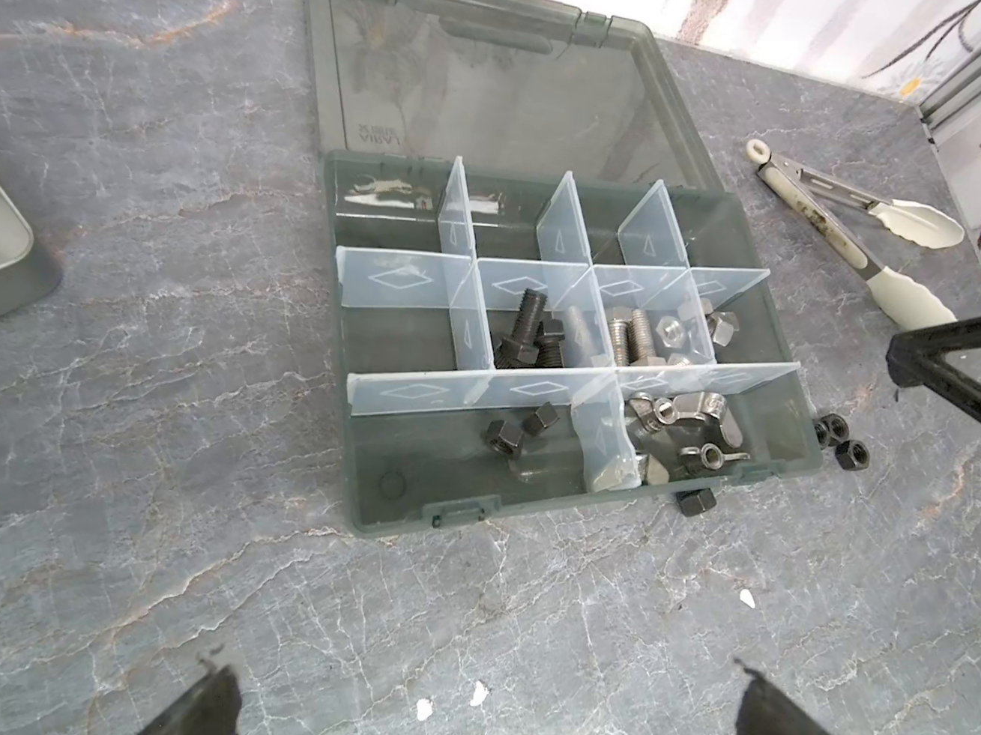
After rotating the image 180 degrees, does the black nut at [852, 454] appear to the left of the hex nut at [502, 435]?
yes
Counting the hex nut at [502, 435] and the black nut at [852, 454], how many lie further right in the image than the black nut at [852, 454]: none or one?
none
